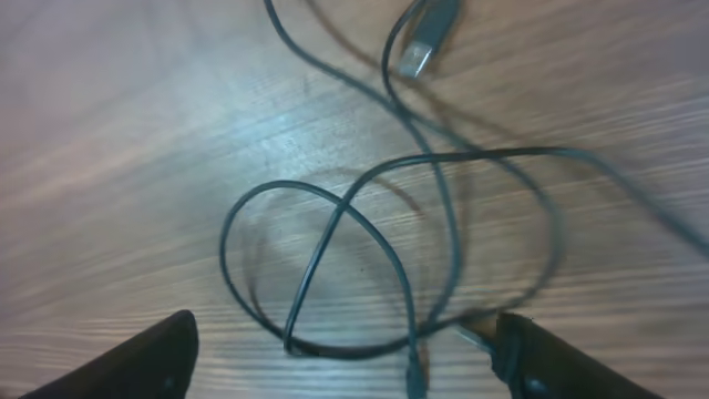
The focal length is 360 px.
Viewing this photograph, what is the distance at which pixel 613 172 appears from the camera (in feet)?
0.54

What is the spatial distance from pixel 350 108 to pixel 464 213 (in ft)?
0.28

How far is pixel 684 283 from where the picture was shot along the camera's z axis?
16.3 centimetres

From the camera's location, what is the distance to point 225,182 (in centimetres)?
24.9

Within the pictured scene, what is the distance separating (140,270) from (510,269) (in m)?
0.28

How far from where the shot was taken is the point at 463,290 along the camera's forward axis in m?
0.20

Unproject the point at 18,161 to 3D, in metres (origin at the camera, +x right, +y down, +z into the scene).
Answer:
(-0.314, -0.035, 0.335)

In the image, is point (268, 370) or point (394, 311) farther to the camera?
point (268, 370)

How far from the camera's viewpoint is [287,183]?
0.23 m

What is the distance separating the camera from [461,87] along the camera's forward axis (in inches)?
7.19

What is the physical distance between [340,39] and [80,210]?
27.7 centimetres

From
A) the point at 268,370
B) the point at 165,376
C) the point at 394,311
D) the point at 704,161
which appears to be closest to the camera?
the point at 165,376

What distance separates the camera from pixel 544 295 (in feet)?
0.61

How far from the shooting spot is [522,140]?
177mm

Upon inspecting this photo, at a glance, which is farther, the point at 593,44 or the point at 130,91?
the point at 130,91

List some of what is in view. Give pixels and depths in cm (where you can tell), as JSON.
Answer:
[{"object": "silver-tipped plug", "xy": [427, 40], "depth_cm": 18.4}, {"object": "cables", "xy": [346, 203]}]

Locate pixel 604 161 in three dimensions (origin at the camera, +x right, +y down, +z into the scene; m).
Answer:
(0.118, -0.017, 0.166)

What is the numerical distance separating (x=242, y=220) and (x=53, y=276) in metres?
0.24
